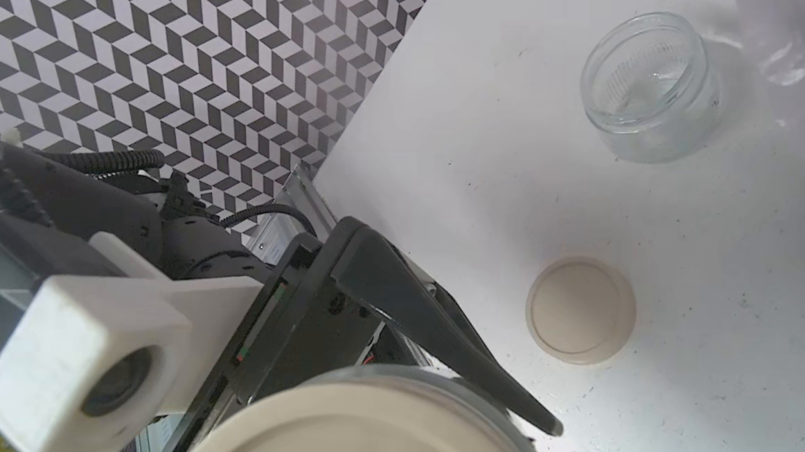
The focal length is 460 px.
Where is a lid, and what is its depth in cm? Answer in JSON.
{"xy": [579, 302], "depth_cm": 36.9}
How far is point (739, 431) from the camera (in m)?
0.29
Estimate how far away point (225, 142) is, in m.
0.65
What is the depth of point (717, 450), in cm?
29.3
